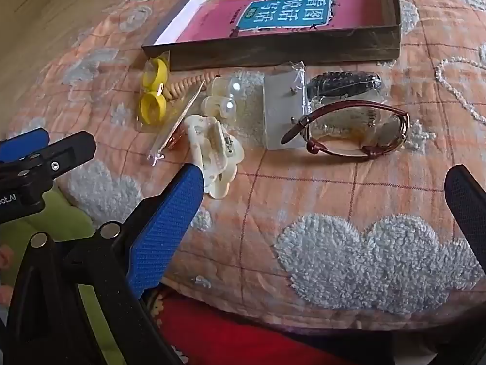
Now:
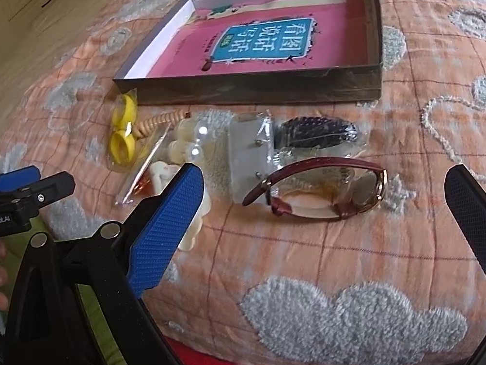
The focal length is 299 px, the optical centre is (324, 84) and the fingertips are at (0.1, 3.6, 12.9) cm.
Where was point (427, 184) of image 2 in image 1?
[444, 127]
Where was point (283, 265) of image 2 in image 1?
[317, 203]
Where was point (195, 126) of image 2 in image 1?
[228, 82]
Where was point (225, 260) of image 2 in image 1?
[259, 203]
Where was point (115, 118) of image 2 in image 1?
[146, 81]
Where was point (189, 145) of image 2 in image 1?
[223, 99]
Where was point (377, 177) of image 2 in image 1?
[400, 120]
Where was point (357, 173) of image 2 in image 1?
[382, 117]
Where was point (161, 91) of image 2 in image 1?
[189, 57]
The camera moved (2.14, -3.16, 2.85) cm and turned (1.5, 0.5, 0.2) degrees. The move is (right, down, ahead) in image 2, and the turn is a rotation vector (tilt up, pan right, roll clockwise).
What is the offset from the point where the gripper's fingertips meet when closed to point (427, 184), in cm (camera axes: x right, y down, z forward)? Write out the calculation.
Same point in image 1: (444, 127)
Lens distortion: too large to triangulate
Depth by eye ≈ 20.1 cm
Right of the camera ≈ 7.5 cm
Down from the camera ≈ 7.3 cm
From the fingertips = (right, down, depth) − fingertips = (7.5, 7.3, 20.1) − (0.1, 3.6, 12.9) = (7.4, 3.7, 7.2) cm
Is that point where the fingertips would close? no
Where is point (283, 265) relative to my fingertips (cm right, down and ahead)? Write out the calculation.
Same point in image 1: (317, 203)
Lens distortion: too large to triangulate
Depth by eye ≈ 17.6 cm
Right of the camera ≈ -2.8 cm
Down from the camera ≈ 12.4 cm
From the fingertips = (right, down, depth) − fingertips = (-2.8, 12.4, 17.6) − (0.1, 3.6, 12.9) = (-2.9, 8.8, 4.7) cm
Is that point where the fingertips would close? no
